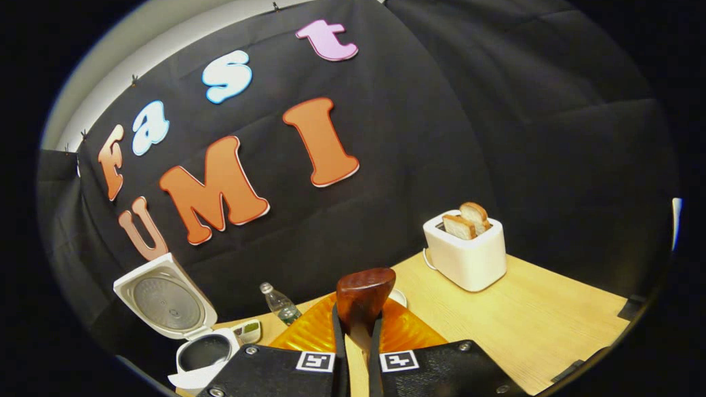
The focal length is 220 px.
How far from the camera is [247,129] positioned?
23.52 inches

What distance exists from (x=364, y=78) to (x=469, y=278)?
0.735m

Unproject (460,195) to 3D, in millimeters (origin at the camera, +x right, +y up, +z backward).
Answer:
(406, 14, -746)

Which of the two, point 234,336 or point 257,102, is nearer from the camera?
point 234,336

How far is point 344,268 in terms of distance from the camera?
719 mm

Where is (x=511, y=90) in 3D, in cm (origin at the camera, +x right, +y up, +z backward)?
(50.3, 38.9, -46.9)

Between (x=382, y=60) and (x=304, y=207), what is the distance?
0.654 metres

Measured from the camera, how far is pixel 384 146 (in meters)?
0.679

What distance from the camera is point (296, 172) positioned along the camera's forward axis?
64.7cm

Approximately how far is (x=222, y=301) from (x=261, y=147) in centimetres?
70.1

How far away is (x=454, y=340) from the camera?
0.296 meters

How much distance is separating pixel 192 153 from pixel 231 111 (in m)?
0.206

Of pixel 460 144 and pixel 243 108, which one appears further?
pixel 460 144

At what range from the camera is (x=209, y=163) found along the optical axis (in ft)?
1.929

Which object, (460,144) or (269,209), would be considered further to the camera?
(460,144)

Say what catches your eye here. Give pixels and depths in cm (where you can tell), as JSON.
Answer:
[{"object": "toaster", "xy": [467, 252], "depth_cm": 36.5}, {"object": "open cooker", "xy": [187, 313]}, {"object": "wooden spoon", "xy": [363, 294], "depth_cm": 9.4}, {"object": "bottle", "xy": [281, 305], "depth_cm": 44.6}]

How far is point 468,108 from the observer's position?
26.05 inches

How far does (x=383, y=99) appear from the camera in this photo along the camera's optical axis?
2.150ft
